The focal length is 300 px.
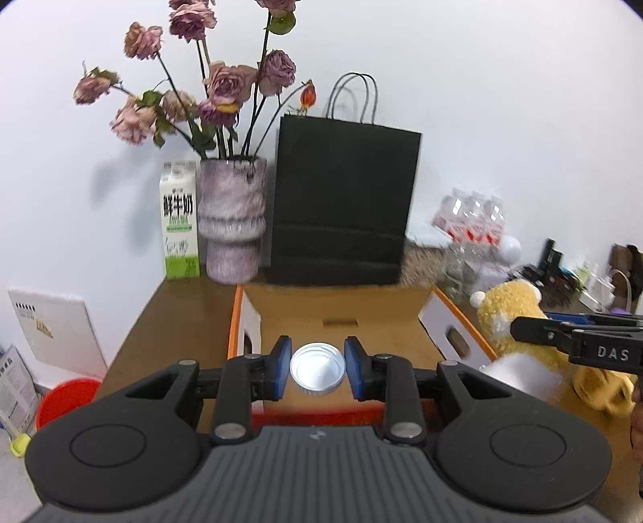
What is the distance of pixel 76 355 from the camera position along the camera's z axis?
76.5cm

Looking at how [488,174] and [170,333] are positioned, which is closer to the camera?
[170,333]

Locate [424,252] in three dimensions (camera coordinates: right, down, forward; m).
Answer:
(0.219, -0.035, 0.601)

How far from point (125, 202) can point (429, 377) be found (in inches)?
28.91

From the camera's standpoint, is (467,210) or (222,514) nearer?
(222,514)

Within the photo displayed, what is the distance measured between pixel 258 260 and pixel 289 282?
0.085 m

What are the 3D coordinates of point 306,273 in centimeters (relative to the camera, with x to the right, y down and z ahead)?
(-2.6, 0.7, 58.9)

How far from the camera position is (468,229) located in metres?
0.653

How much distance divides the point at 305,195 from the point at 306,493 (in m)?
0.519

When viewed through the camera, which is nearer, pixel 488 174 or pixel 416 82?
pixel 416 82

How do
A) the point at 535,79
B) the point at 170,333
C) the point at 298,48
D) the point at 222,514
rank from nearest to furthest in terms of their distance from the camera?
the point at 222,514, the point at 170,333, the point at 298,48, the point at 535,79

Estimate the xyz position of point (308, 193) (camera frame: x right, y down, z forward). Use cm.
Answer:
(-2.0, -13.7, 53.0)

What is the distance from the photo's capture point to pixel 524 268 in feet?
2.449

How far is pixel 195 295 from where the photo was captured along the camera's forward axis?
536 mm

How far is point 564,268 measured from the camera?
0.784 metres

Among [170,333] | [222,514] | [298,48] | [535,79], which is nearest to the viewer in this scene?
[222,514]

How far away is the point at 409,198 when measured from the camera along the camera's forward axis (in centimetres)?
53.5

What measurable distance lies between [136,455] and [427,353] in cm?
46.4

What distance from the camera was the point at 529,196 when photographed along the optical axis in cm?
68.0

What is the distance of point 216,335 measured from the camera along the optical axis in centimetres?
44.2

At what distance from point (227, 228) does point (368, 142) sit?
0.297 m

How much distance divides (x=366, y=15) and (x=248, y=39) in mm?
256

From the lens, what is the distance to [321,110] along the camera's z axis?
55.9cm
